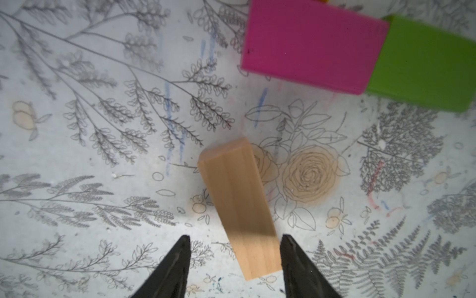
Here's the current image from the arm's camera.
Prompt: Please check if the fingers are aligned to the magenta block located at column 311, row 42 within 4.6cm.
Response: No.

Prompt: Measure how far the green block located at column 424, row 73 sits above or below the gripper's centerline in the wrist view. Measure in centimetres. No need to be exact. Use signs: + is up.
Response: 8

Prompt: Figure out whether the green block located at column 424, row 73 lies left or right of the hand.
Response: right

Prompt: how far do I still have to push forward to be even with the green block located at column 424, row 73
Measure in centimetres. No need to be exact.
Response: 3

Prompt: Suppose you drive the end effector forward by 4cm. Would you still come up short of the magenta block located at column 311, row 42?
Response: No.

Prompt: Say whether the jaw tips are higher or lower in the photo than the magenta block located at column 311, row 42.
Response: Lower.

